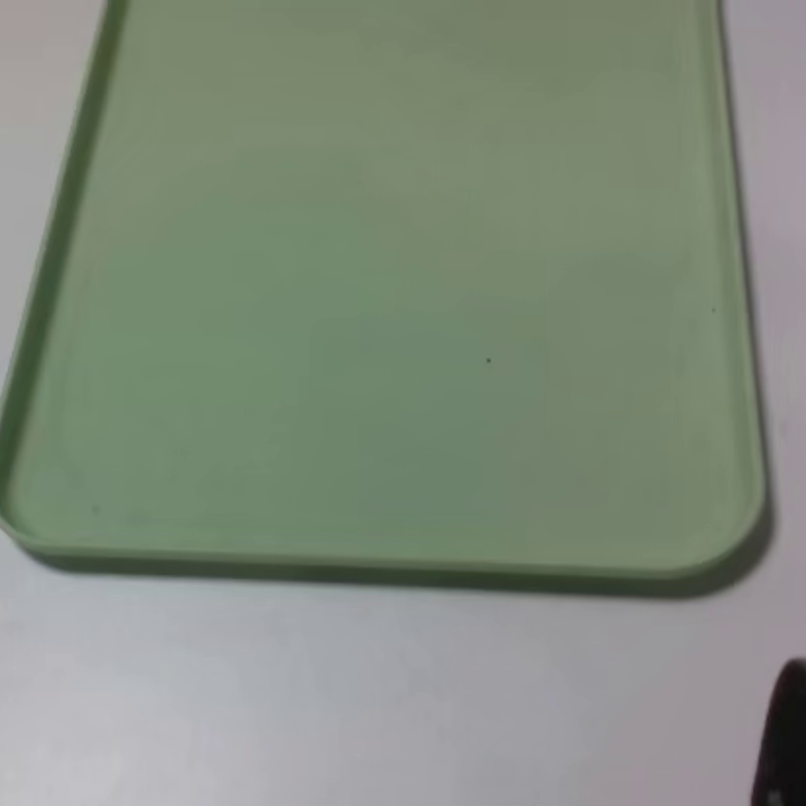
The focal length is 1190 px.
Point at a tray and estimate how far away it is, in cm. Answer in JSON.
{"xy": [386, 302], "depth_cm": 44.7}
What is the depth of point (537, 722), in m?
0.358
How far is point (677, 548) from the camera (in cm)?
37.7
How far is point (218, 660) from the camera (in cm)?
38.6
